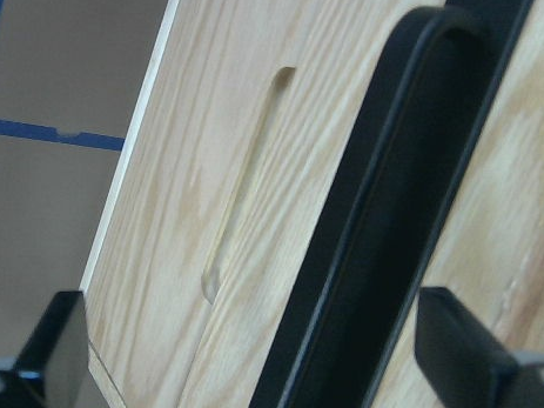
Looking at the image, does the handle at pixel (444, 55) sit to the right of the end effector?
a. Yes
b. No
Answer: a
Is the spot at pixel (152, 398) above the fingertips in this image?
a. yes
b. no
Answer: b
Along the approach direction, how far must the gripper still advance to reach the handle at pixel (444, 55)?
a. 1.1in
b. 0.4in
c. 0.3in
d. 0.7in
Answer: a
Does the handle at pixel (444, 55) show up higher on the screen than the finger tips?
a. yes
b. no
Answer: a
